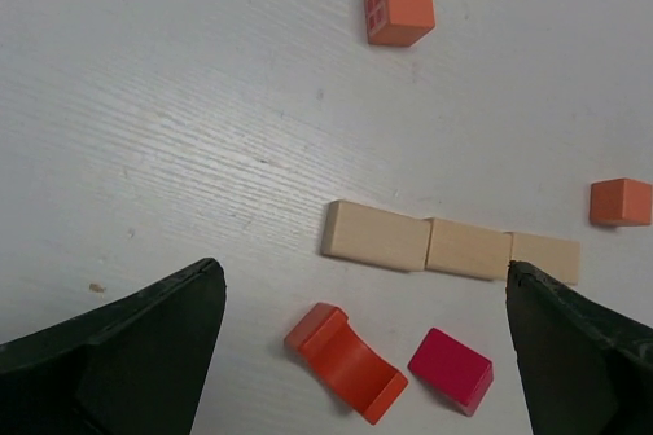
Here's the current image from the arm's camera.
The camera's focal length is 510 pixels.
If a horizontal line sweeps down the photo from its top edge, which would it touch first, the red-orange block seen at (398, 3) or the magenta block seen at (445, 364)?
the red-orange block

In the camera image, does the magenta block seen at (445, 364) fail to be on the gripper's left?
yes

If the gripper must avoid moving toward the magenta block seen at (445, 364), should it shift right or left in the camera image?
left

